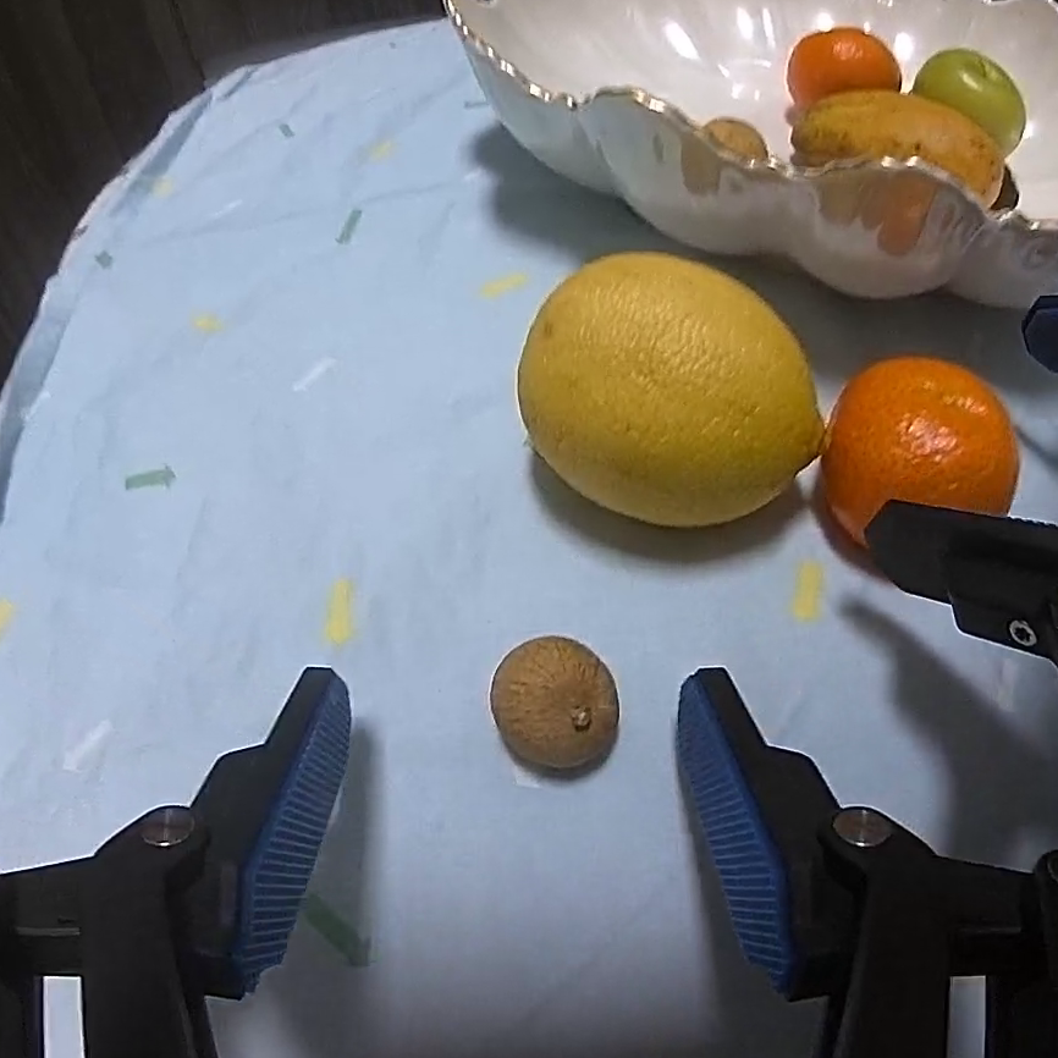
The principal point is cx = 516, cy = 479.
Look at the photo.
<question>how far is the green apple from the camera along each axis (x right, y down, z forward)? give three numbers in millimetres.</question>
<answer>(164, -154, 209)</answer>
